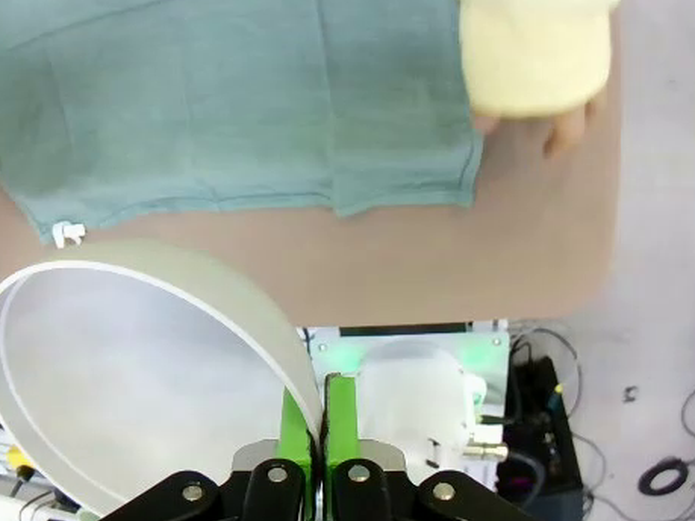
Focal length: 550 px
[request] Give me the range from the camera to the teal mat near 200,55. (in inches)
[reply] It's about 14.6 inches away.
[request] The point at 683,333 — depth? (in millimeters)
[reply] I'd say 1487 millimeters.
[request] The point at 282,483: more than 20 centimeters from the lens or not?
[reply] Nope
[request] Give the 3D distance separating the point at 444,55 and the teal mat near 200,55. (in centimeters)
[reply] Just about 17.2 centimeters.
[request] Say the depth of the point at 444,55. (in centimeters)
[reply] It's roughly 35.3 centimeters from the lens.
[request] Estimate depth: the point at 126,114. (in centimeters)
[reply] The point at 126,114 sits about 39.8 centimeters away.
